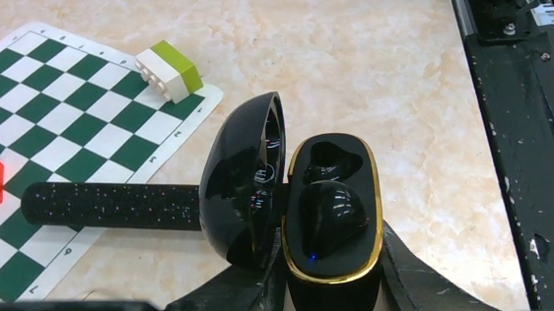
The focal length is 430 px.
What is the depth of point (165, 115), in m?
0.456
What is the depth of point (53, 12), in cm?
58.5
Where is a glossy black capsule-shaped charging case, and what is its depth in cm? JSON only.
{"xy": [321, 209], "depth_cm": 8.9}
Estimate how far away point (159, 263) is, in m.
0.360
